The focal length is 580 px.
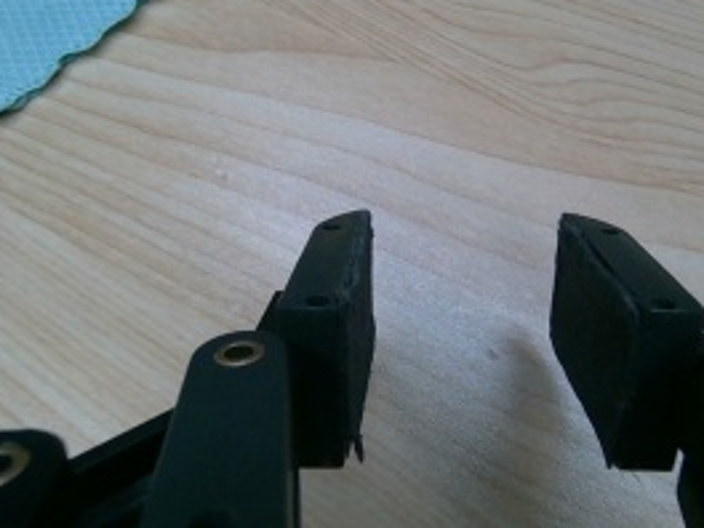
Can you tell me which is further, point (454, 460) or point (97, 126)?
point (97, 126)

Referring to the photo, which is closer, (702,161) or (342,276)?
(342,276)

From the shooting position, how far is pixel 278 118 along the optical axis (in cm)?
14.7

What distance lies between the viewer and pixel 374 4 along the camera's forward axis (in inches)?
6.54

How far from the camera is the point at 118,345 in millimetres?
122

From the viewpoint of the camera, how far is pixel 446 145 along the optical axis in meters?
0.14

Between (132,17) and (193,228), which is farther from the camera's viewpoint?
(132,17)

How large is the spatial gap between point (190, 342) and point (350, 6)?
106mm

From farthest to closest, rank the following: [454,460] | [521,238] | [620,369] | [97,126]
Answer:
[97,126] > [521,238] > [454,460] > [620,369]

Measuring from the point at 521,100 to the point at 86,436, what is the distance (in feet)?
0.40

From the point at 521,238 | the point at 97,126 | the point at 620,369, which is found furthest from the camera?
the point at 97,126

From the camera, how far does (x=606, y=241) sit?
82 mm

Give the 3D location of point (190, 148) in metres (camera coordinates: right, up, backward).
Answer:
(-0.039, 0.028, -0.145)

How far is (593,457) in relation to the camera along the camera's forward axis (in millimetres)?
104

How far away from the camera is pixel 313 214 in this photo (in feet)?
0.44

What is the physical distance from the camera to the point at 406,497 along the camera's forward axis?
0.340 feet

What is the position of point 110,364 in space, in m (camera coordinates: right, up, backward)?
(-0.047, -0.019, -0.120)

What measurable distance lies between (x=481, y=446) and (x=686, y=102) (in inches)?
4.17

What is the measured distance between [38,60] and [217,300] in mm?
91

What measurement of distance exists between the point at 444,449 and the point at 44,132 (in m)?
0.12

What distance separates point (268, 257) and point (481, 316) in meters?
0.05

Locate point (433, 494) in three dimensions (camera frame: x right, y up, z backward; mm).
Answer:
(15, -41, -103)

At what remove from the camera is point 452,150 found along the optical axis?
139mm
